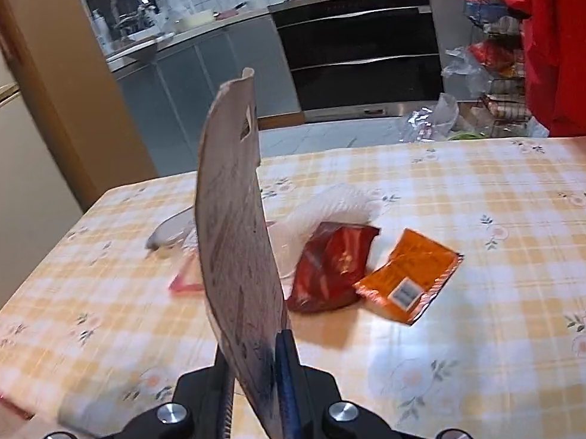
1. Looking at the picture, what's the actual width of the red snack bag at (334, 257)?
Best guess: 7.0 centimeters.
2. What's the distance from my viewpoint to the orange packet?
I'd estimate 35.9 centimeters.
3. How far into the scene is the red snack bag at (334, 257), counting from the camera?
The camera is 38.9 centimeters from the red snack bag at (334, 257).
